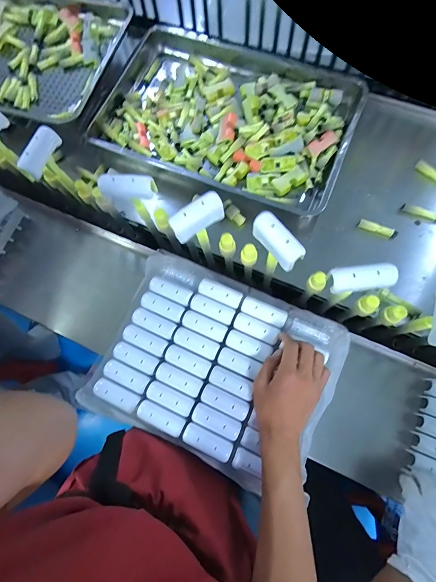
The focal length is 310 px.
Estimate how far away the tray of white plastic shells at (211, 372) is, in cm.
50.8
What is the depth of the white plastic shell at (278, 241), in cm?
40.9
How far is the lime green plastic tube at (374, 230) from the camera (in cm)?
66.1
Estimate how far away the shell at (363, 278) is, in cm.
38.3
